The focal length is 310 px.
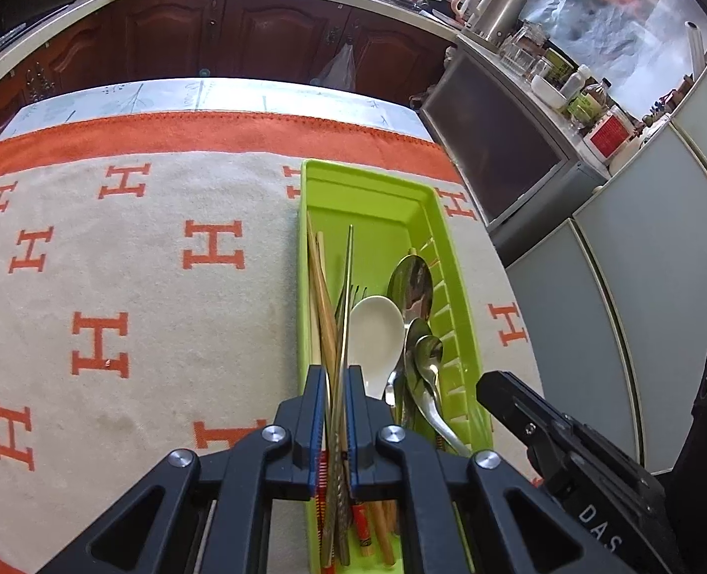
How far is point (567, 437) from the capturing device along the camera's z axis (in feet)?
0.271

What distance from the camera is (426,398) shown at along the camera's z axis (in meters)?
0.195

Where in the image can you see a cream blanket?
(157, 297)

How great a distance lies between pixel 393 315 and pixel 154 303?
0.161 metres

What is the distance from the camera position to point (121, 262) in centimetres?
17.6

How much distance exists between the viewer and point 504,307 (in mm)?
287

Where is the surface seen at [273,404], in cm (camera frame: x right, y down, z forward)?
(-4.9, 7.3, 17.5)

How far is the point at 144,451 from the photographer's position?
5.15 inches

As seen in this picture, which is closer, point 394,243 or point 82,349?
point 82,349

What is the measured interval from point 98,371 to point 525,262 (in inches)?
29.88

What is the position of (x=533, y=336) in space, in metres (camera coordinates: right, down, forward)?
(0.405, 0.109, 0.595)

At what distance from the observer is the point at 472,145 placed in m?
0.753

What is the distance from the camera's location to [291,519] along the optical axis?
0.143m

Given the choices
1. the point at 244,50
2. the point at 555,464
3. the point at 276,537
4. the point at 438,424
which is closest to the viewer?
the point at 555,464

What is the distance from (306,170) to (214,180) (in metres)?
0.085

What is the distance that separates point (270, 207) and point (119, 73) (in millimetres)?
945

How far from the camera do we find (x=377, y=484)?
6.9 centimetres

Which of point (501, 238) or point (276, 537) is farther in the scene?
point (501, 238)
